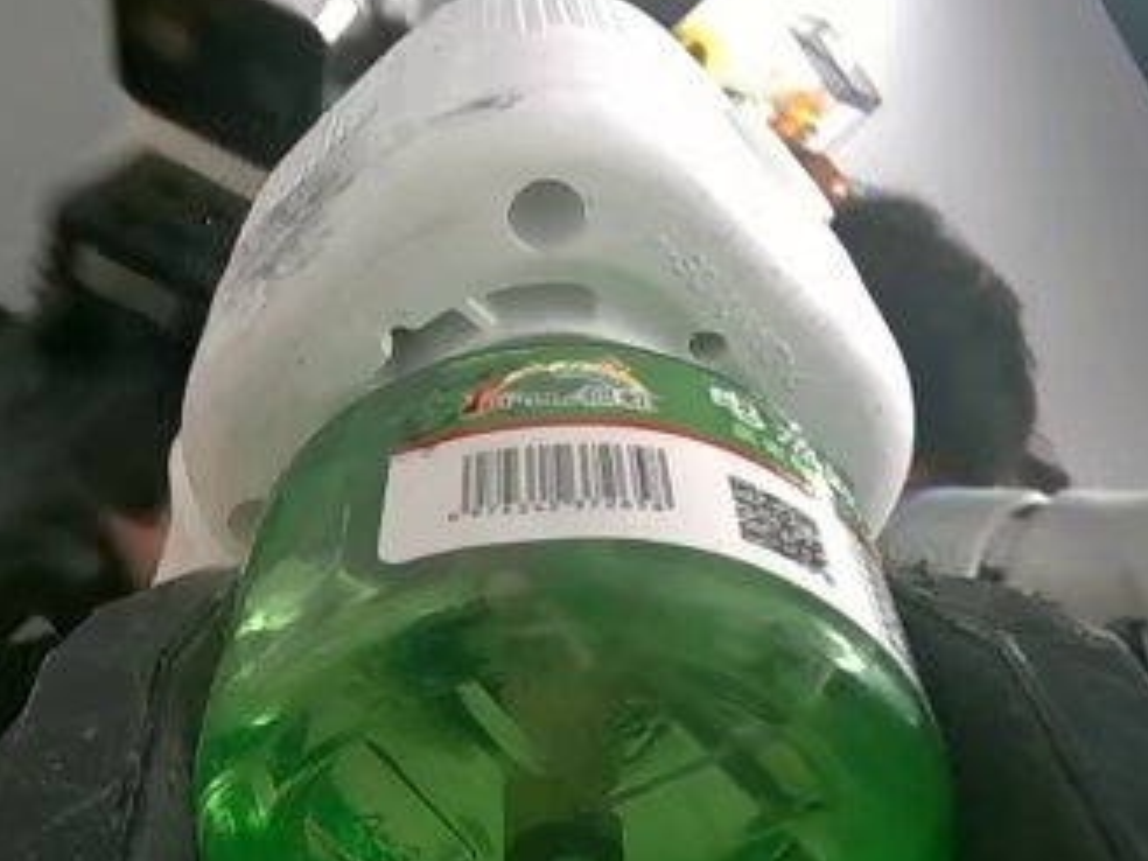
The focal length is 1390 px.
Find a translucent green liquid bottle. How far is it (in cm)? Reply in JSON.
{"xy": [579, 775], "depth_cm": 7.7}
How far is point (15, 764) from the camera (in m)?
0.072
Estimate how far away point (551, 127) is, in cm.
10.5
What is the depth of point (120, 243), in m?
0.241
